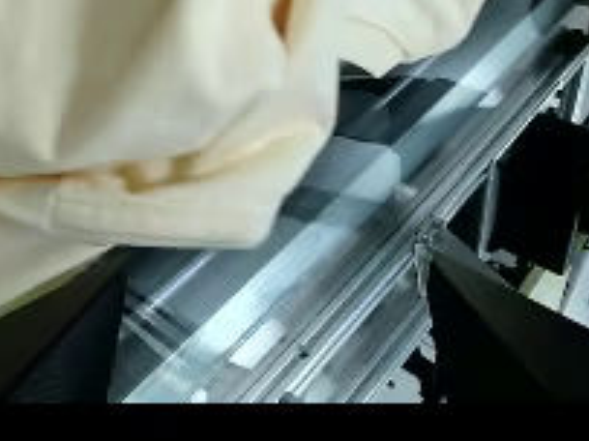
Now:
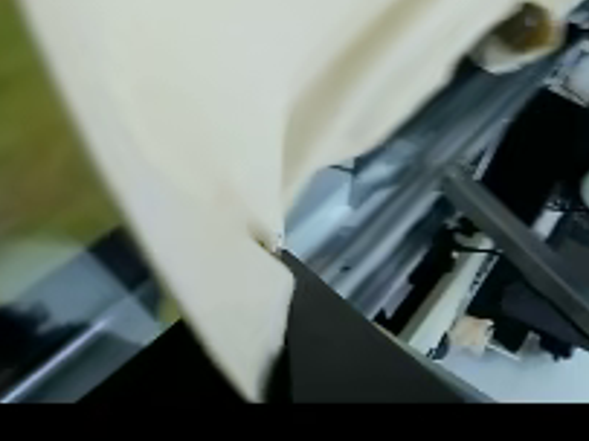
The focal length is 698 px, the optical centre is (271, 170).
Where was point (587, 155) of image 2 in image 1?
out of view
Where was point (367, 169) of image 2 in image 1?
[266, 266]
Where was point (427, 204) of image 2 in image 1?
[398, 270]
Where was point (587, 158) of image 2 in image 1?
out of view
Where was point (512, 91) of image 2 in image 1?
[501, 129]
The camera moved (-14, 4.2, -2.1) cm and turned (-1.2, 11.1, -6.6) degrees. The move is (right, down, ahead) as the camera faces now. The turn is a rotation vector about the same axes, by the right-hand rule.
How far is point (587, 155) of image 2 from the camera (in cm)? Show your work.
Same point in image 1: out of view, so can't triangulate
Estimated depth: about 64.7 cm
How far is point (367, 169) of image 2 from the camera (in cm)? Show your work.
Same point in image 1: (266, 266)
Lens distortion: small
With the camera's turn undone = (266, 266) rotated by (1.2, -11.1, 6.6) degrees = (119, 244)
Disparity in x = 119 - 367 = -248 px
Pixels from centre = 119 - 271 = -152 px
Depth = (focal length * move right - pixels from centre * move ahead) / disparity = (698 * (-14) - (-152) * (-2.1)) / (-248) = (-9772 - 319.2) / (-248) = -10091.2 / (-248) = 40.7 cm
